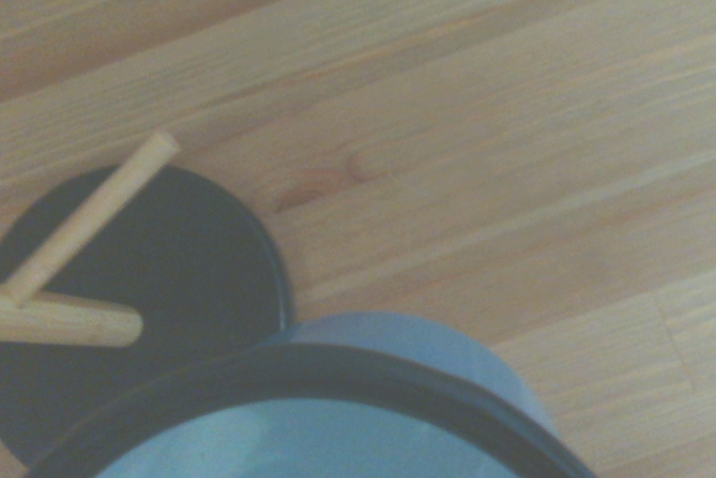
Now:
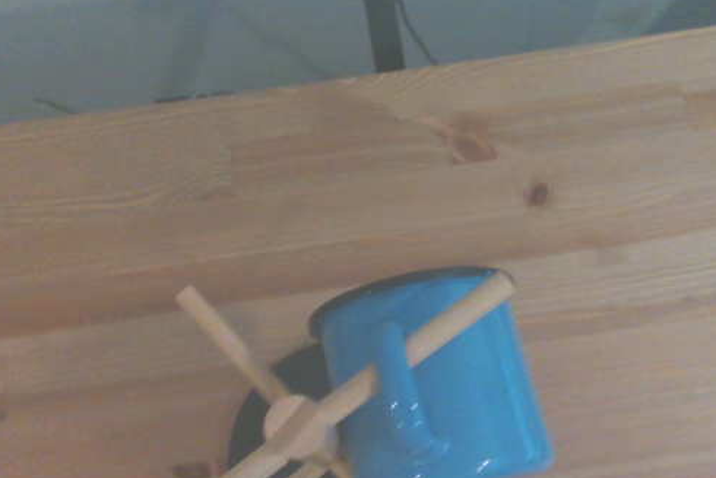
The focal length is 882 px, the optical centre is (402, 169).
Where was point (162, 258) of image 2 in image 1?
out of view
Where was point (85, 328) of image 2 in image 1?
out of view
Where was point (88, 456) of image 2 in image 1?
out of view
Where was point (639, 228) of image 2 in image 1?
out of view
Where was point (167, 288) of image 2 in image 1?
out of view
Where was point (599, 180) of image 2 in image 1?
out of view
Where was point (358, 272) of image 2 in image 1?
[137, 33]
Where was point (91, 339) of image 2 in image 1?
out of view
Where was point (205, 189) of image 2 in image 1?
out of view
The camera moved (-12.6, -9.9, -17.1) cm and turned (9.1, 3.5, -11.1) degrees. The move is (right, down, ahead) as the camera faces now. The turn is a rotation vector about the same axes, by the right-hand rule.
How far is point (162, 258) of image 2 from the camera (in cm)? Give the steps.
Same point in image 1: out of view, so can't triangulate
Estimated depth ≈ 64.0 cm
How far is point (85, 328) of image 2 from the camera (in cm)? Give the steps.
Same point in image 1: out of view, so can't triangulate
Estimated depth ≈ 62.3 cm
